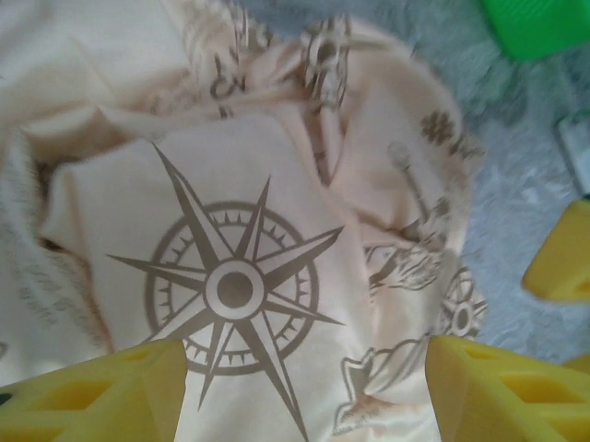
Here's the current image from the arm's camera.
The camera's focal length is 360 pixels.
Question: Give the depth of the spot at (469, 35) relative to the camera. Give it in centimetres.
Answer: 39.8 cm or so.

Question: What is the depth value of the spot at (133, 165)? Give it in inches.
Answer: Roughly 5.5 in.

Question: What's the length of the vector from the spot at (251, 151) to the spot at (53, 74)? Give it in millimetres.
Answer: The distance is about 91 mm.

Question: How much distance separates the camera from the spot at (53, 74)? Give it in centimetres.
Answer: About 15.4 cm from the camera.

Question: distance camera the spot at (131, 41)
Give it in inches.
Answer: 6.7 in.

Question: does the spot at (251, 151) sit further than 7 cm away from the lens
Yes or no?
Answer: yes

